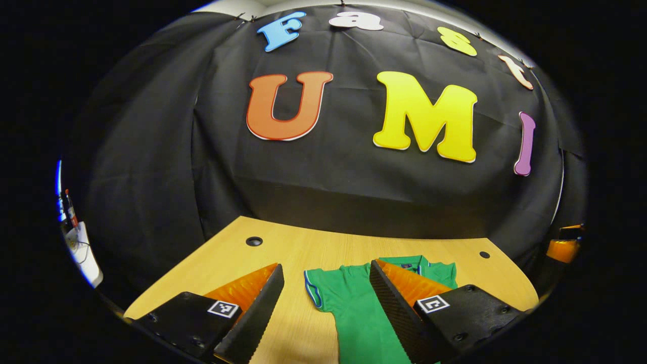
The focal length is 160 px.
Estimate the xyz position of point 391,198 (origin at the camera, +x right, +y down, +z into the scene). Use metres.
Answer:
(0.214, 0.050, 0.456)

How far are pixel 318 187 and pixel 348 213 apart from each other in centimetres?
13.1

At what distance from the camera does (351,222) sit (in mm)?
504

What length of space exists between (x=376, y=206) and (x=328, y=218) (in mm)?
160

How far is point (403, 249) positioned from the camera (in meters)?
0.436

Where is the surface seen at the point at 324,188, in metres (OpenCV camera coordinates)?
(0.010, 0.014, 0.478)

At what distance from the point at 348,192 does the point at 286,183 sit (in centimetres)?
18.8

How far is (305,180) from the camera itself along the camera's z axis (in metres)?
0.479

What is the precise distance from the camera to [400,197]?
450mm

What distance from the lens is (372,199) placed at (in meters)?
0.467

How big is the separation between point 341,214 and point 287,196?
0.602 ft

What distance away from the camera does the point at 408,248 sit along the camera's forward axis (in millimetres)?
445

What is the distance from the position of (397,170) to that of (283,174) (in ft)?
1.102

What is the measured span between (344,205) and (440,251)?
1.430ft

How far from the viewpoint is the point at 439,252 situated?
43.3 centimetres

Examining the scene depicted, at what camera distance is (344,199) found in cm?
48.0

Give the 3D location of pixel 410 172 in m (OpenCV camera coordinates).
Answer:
(0.258, -0.039, 0.419)

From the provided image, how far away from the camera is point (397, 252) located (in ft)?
1.365
